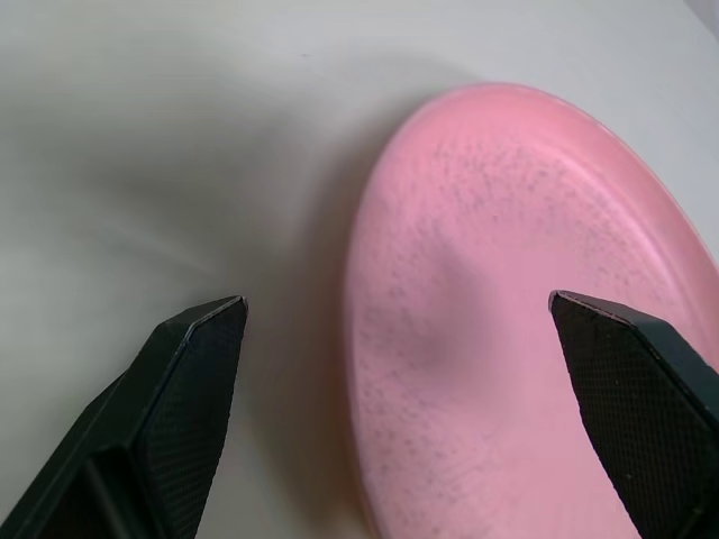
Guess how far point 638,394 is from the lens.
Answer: around 7.1 cm
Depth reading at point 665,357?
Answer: around 6.6 cm
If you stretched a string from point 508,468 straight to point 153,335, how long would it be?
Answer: around 10.7 cm
